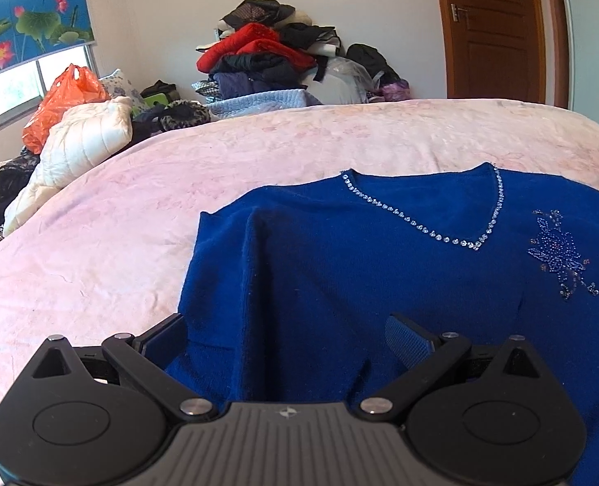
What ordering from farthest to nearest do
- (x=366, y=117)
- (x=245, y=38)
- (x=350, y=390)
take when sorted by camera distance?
(x=245, y=38) → (x=366, y=117) → (x=350, y=390)

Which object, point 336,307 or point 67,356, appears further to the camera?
point 336,307

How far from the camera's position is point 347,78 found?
174.5cm

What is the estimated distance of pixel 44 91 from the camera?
150.7cm

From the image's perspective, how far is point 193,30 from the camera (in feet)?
6.883

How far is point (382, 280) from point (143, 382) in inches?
7.07

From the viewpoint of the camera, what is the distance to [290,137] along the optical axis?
51.5cm

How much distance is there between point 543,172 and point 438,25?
2268mm

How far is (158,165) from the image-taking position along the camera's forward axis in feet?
1.699

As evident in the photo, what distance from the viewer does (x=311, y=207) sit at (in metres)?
0.300

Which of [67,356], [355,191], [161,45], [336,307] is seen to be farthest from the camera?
[161,45]

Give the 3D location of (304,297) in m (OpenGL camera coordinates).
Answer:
(0.004, -0.037, -0.204)

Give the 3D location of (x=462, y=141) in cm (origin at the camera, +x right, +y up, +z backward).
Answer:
(25.6, 15.7, -41.1)

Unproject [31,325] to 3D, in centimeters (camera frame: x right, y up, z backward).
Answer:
(-28.2, -8.9, -22.1)

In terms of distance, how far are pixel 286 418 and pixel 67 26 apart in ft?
9.891

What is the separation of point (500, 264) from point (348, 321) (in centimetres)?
13.2

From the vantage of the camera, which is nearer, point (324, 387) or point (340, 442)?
point (340, 442)

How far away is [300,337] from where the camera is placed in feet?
0.590

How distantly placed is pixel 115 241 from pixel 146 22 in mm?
2983

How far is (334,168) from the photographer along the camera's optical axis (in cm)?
38.5

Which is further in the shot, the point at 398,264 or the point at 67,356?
the point at 398,264

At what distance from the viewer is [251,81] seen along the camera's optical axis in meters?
1.588

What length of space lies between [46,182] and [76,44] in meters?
2.174
